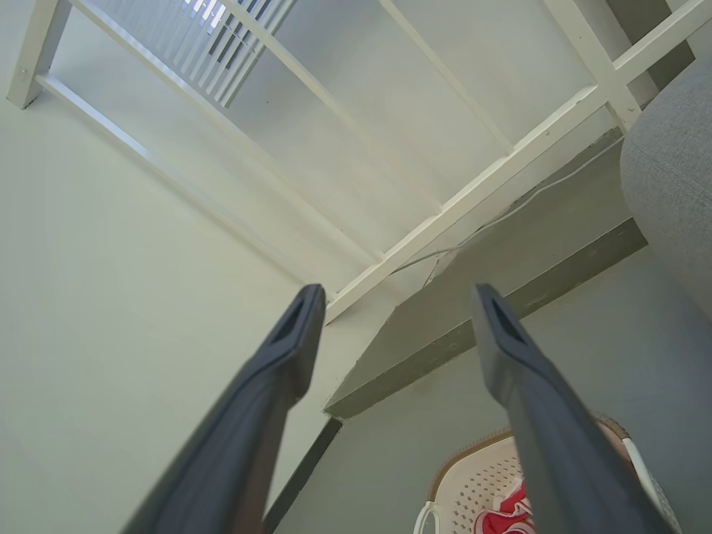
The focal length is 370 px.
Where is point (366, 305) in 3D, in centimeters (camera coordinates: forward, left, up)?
(109.6, -3.2, -11.7)

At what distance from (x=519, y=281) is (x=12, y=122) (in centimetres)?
113.8

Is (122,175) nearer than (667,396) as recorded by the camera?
No

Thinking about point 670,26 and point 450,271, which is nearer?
point 670,26

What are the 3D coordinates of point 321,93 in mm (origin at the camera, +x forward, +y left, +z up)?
(709, 66, 341)

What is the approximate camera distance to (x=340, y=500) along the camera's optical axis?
863 mm

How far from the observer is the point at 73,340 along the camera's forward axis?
82.3 cm

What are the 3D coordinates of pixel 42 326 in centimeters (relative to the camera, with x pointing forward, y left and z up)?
(80.0, 66.9, -12.8)

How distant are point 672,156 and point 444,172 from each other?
723 millimetres

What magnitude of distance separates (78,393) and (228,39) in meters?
0.85

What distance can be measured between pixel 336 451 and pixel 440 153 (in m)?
0.87

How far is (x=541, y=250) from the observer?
737 mm

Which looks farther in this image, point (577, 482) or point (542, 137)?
point (542, 137)

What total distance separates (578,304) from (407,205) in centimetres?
54.9

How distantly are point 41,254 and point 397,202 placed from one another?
859 mm

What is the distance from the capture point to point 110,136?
2.764 ft

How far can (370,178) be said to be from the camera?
1.04 meters

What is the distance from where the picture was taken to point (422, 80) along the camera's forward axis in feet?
2.87

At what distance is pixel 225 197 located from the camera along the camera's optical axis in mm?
949

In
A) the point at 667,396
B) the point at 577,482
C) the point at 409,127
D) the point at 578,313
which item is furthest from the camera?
the point at 409,127

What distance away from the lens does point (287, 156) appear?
1025 millimetres

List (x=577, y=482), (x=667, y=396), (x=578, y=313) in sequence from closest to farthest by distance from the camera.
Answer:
(x=577, y=482) → (x=667, y=396) → (x=578, y=313)

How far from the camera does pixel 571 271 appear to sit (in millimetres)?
674
